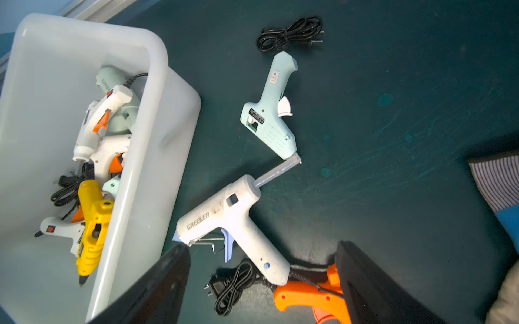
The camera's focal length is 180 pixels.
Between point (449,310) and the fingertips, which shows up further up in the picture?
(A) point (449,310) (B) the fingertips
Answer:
(B)
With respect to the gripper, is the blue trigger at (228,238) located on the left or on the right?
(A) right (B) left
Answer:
(B)
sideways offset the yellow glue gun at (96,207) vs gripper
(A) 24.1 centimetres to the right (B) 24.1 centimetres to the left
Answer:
(B)
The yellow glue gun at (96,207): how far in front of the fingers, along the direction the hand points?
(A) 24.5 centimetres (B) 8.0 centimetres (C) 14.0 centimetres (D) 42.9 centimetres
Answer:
(C)
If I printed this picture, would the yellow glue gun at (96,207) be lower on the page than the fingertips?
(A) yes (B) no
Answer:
(B)
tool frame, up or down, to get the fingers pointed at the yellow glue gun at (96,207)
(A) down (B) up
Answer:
(A)
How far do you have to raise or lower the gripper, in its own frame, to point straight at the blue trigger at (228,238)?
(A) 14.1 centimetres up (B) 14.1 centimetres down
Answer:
(B)
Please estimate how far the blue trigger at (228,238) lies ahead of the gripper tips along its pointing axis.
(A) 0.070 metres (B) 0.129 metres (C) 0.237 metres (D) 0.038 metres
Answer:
(B)
